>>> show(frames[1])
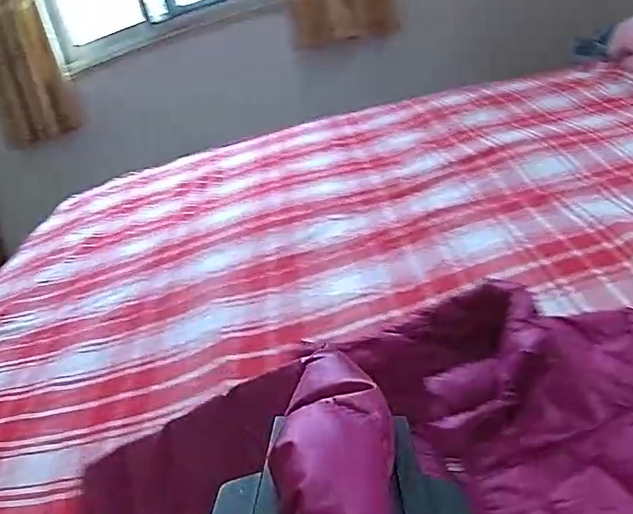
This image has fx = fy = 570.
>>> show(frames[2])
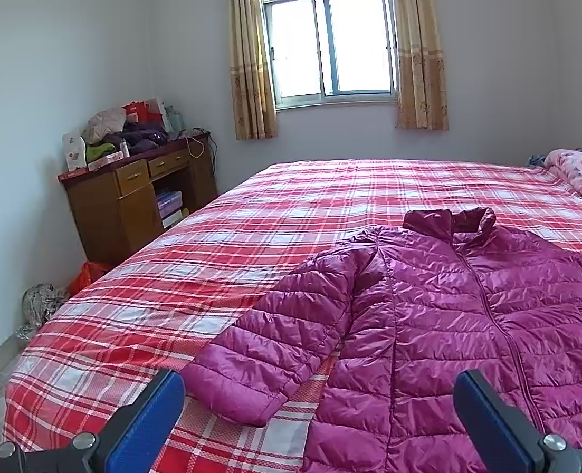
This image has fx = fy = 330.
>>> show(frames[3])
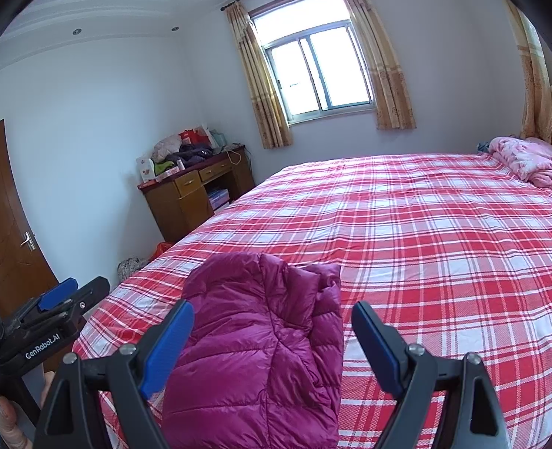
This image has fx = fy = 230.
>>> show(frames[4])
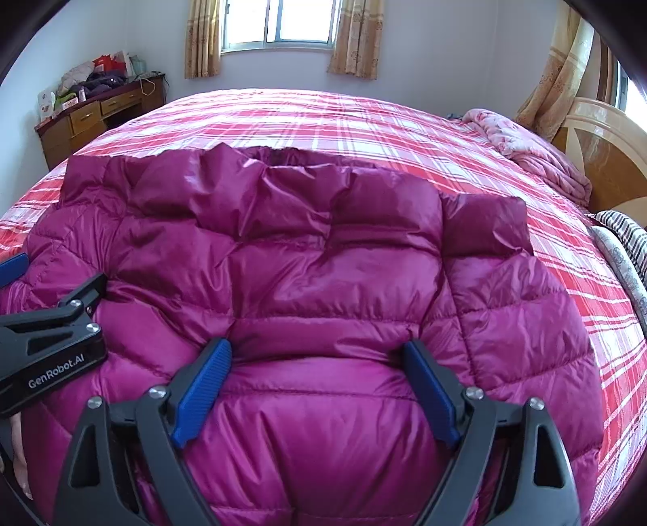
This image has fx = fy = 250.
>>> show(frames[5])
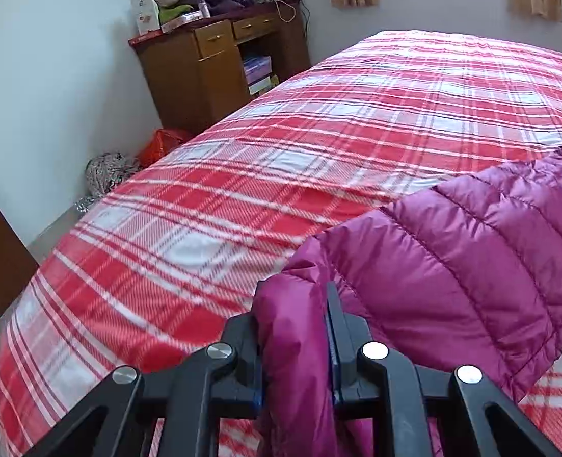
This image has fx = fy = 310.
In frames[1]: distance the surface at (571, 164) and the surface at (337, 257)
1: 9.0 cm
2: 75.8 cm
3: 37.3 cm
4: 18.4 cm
3
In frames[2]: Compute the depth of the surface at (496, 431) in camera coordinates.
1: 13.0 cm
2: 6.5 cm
2
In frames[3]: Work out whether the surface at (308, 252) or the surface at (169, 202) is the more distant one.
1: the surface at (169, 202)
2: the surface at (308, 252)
1
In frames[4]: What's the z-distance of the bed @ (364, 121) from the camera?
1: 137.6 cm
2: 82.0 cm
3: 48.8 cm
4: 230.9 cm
3
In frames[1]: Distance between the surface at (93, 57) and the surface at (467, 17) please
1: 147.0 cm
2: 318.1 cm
1
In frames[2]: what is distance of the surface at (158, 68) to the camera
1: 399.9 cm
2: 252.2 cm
2
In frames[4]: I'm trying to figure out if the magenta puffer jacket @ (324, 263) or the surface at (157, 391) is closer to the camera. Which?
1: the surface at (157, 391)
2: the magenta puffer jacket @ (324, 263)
1
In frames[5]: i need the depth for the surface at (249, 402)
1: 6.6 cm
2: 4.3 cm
1
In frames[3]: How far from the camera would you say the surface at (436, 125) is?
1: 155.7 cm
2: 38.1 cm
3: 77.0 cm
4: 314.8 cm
1
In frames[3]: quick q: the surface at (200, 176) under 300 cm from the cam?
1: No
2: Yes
2
